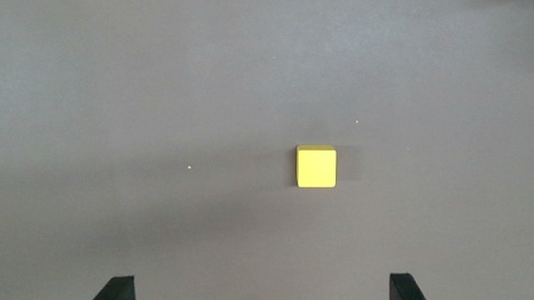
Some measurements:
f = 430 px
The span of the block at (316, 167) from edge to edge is 5 cm.
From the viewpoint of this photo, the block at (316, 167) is 58 cm away.
